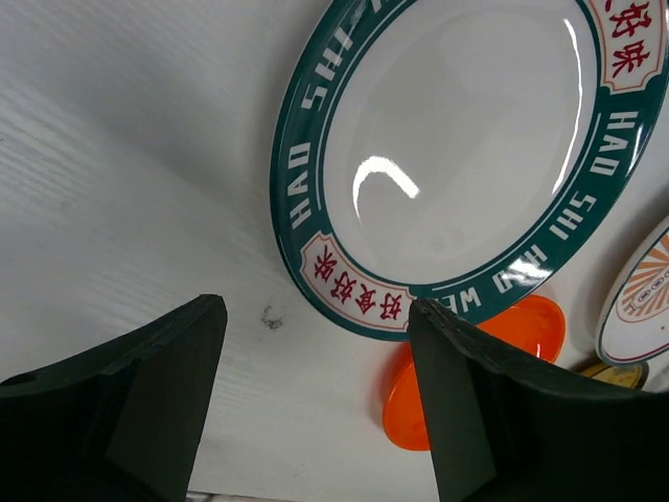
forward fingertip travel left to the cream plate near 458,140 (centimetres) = 8
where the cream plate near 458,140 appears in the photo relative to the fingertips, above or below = above
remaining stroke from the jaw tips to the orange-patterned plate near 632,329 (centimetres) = 10
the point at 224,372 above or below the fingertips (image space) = below
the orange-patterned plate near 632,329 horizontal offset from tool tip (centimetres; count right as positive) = 28
